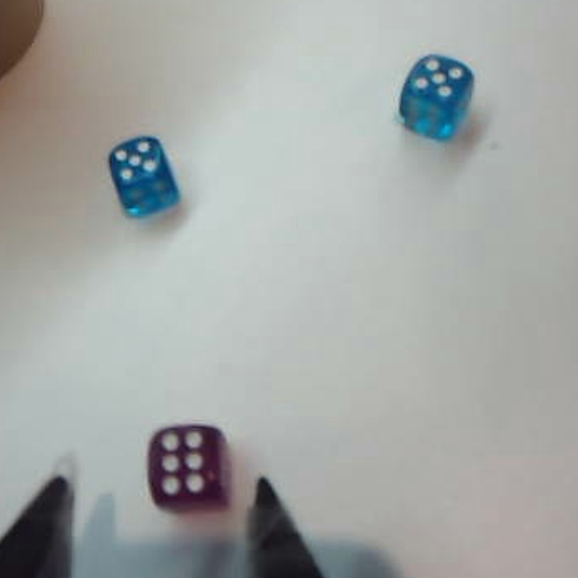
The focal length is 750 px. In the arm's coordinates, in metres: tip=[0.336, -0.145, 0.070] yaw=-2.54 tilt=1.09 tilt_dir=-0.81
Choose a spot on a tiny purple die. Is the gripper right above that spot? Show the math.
Tiny purple die: at (187, 468)
Spot straight below the gripper: (235, 551)
Offset right in the picture ≈ -0.004 m
Offset up in the picture ≈ 0.010 m
Picture right, in the arm's axes = (cos(yaw), sin(yaw)) = (cos(-2.54), sin(-2.54)) = (-0.824, -0.566)
Picture up, in the arm's axes = (-sin(yaw), cos(yaw)) = (0.566, -0.824)
Move = offset right × picture right + offset up × picture up = -0.004 × (-0.824, -0.566) + 0.010 × (0.566, -0.824) = (0.009, -0.006) m
Target = tip + move = (0.336, -0.145) + (0.009, -0.006) = (0.345, -0.151) m
Length of the move = √(0.009² + (-0.006)²) = 0.011 m
Lined up (within 0.02 m)? 0.011 < 0.02, so yes
